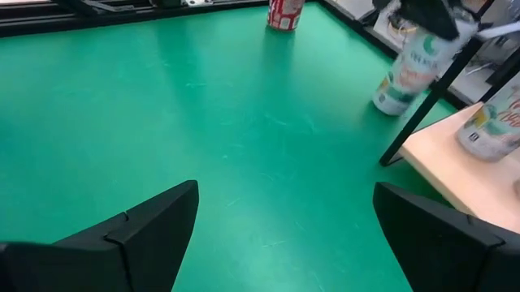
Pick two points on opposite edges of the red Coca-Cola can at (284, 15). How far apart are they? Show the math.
Physical size ~ 6.2 cm
Endpoints: (268, 15), (300, 15)
Size in pixels = 300 - 268 = 32 px
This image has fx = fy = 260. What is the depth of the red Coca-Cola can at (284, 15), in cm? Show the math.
Distance = focal length * physical size / size in pixels = 260 * 6.2 / 32 = 50.4 cm
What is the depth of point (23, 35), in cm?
41.2
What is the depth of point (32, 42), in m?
0.404
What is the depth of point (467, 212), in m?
0.270
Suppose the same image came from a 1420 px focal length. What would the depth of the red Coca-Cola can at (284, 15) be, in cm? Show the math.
Distance = focal length * physical size / size in pixels = 1420 * 6.2 / 32 = 275.1 cm
